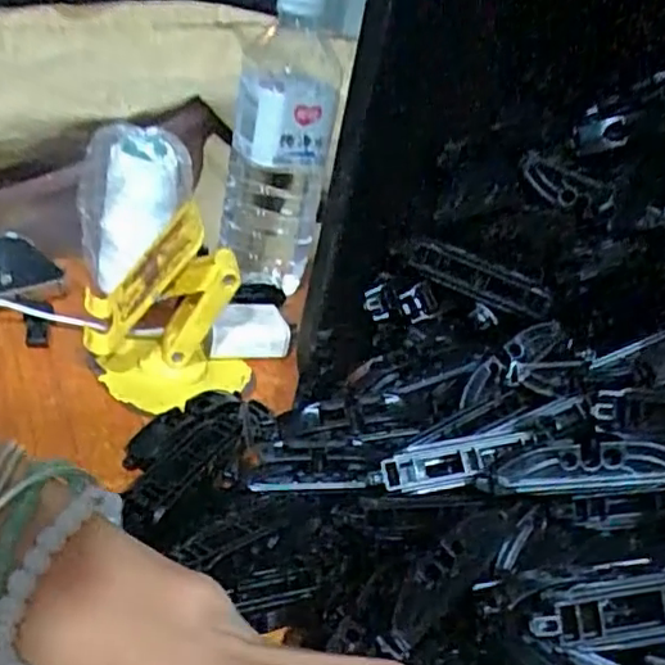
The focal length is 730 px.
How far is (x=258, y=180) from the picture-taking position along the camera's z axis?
1.701 feet

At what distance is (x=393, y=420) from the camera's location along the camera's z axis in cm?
35.1

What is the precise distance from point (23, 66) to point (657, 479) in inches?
33.73

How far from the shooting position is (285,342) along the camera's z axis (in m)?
0.477

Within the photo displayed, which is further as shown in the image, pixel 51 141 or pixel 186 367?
pixel 51 141

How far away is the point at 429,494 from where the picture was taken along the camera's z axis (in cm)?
30.4

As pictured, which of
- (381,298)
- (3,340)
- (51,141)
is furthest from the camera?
(51,141)

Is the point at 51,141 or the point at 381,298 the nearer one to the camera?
the point at 381,298

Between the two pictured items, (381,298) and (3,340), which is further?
(3,340)

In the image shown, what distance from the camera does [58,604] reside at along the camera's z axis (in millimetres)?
198

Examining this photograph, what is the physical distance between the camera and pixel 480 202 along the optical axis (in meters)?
0.411

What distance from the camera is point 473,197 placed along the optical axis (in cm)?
41.1

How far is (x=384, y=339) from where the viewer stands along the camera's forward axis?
0.396 metres

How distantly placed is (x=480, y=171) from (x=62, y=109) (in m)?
0.567

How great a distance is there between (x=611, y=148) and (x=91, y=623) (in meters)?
0.359

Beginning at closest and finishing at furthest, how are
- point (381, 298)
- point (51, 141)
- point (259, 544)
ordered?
point (259, 544) < point (381, 298) < point (51, 141)

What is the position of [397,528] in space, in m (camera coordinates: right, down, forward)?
(0.027, 0.083, 0.304)

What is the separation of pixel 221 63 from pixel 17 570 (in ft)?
2.471

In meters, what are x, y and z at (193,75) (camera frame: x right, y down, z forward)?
(-0.158, -0.289, 0.834)

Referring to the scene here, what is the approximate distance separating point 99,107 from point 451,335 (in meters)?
0.571

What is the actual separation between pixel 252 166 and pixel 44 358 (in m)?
0.192

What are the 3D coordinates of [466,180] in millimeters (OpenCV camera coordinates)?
(73, -83, 410)

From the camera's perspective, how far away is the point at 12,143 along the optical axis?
78.7 cm
